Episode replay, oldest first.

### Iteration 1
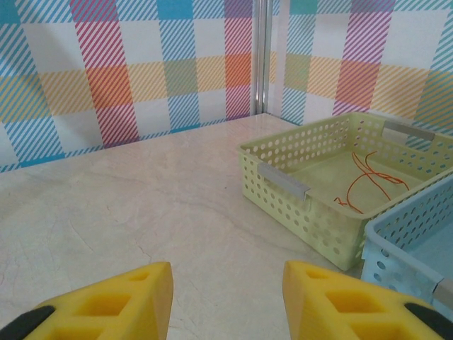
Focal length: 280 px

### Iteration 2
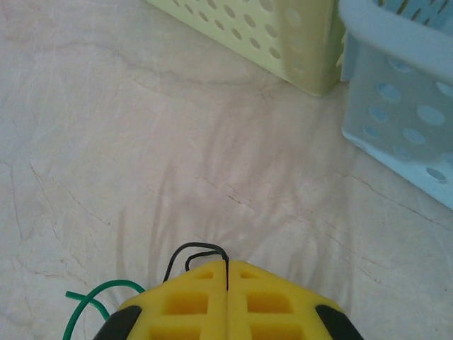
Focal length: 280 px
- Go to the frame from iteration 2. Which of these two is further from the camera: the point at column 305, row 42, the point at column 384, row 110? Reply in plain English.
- The point at column 305, row 42 is the farther one.
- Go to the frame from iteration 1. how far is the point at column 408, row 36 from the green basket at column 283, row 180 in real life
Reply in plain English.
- I'd say 38.4 centimetres.
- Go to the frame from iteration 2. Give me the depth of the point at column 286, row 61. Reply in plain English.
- Approximately 14.7 centimetres.
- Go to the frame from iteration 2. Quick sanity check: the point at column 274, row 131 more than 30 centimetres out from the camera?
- no
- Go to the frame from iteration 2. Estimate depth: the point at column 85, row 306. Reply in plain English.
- 14.8 centimetres.
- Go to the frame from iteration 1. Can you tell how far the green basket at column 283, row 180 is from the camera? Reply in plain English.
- Estimated at 31.8 centimetres.
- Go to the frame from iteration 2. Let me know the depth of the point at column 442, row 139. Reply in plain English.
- The depth is 8.9 centimetres.
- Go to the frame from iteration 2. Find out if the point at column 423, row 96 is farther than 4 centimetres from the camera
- yes
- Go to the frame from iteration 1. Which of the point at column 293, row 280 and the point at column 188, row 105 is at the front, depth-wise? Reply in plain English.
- The point at column 293, row 280 is closer.
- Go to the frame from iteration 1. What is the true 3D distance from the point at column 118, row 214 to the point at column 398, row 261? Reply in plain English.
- Straight line: 34.4 centimetres.
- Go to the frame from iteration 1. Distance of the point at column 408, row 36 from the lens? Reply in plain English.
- Approximately 47.6 centimetres.
